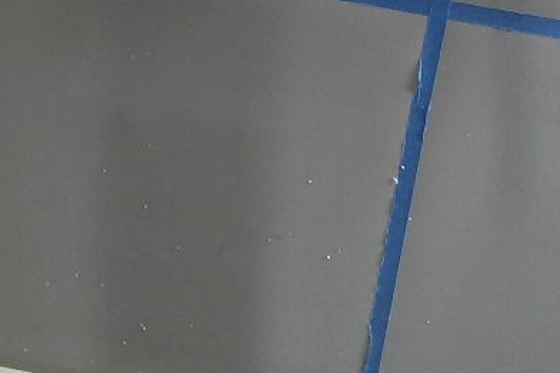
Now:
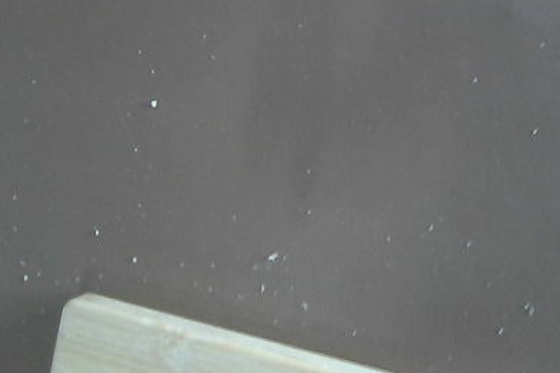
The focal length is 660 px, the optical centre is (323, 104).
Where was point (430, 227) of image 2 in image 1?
[76, 274]
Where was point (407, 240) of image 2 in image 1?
[60, 284]
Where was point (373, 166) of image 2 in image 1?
[34, 232]
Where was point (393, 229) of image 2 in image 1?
[50, 276]
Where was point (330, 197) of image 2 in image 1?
[4, 255]
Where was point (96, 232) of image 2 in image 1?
out of view
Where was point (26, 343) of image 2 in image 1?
out of view
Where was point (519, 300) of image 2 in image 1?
[137, 321]
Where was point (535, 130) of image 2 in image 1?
[145, 206]
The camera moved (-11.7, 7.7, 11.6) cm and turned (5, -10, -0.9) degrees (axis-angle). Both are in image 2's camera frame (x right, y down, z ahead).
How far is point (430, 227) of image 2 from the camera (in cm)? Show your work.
Same point in image 1: (76, 274)
Lens distortion: small
Without the rotation = (76, 274) rotated by (-5, 10, 0.9) degrees = (193, 324)
Parallax in x = 193 - 430 = -237 px
Pixels from centre = 193 - 323 = -130 px
Depth = (focal length * move right - pixels from centre * move ahead) / parallax = (660 * (-11.7) - (-130) * 11.6) / (-237) = (-7722 - (-1508)) / (-237) = -6214 / (-237) = 26.2 cm
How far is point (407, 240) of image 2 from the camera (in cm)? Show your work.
Same point in image 1: (60, 284)
Lens distortion: small
Without the rotation = (60, 284) rotated by (-5, 10, 0.9) degrees = (178, 333)
Parallax in x = 178 - 407 = -229 px
Pixels from centre = 178 - 323 = -145 px
Depth = (focal length * move right - pixels from centre * move ahead) / parallax = (660 * (-11.7) - (-145) * 11.6) / (-229) = (-7722 - (-1682)) / (-229) = -6040 / (-229) = 26.4 cm
